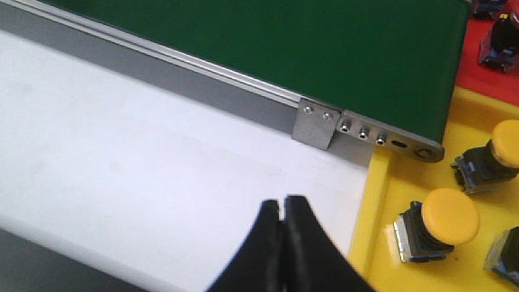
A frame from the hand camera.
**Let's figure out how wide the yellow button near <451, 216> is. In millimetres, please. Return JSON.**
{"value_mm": 37}

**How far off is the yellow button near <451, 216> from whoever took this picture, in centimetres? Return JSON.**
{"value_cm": 29.3}

